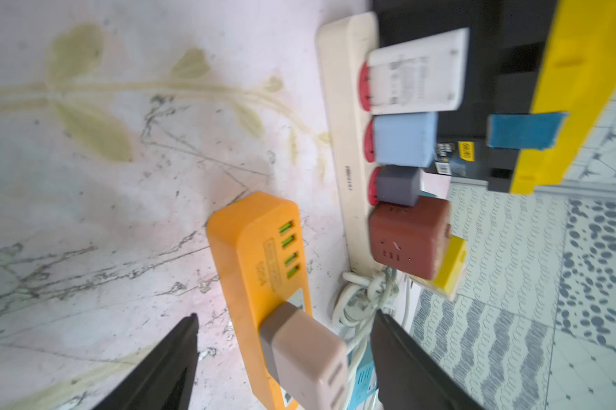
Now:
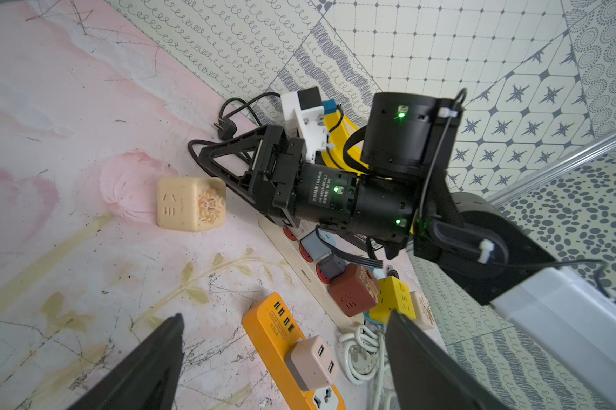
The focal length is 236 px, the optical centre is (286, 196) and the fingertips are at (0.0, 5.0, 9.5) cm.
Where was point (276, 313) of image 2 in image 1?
[278, 244]
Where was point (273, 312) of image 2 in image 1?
[273, 240]
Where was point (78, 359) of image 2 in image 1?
out of view
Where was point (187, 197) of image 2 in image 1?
out of view
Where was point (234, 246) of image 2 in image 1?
[245, 53]
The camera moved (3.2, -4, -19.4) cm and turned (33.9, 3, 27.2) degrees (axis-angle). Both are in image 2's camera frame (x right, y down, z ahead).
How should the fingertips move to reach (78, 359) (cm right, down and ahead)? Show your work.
Match in image 1: out of view, so can't triangulate
Estimated depth ≈ 18.2 cm
Right of the camera ≈ -16.0 cm
Down from the camera ≈ 11.9 cm
From the fingertips = (right, down, depth) − fingertips = (-16.0, 11.9, 18.2) − (0.0, 5.0, 9.5) = (-16.0, 6.9, 8.7) cm
Is that point where the fingertips would close? no
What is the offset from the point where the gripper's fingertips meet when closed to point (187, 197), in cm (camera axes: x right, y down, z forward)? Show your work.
Match in image 1: out of view, so can't triangulate
Estimated depth ≈ 25.5 cm
Right of the camera = (x − centre x) × depth / focal length = (187 − 286) × 25.5 / 236 = -10.7 cm
Down from the camera = (y − centre y) × depth / focal length = (197 − 196) × 25.5 / 236 = 0.1 cm
From the fingertips = (right, down, depth) − fingertips = (-10.7, 0.1, 25.5) − (0.0, 5.0, 9.5) = (-10.7, -4.9, 16.0) cm
Is that point where the fingertips would close? no
